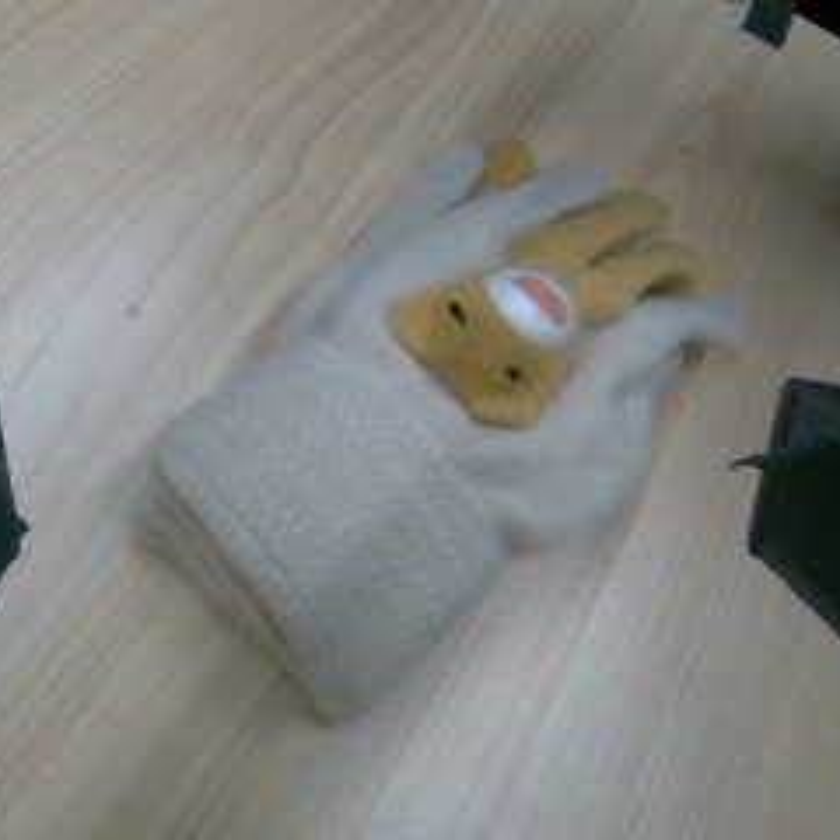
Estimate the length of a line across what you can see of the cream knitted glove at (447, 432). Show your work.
Real span ≈ 8.7 cm
Edges: (307, 292), (557, 542)
Apparent span = √((557 - 307)² + (542 - 292)²) = 354 px
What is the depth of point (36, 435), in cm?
19.5
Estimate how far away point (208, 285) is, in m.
0.227
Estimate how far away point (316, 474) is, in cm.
16.2
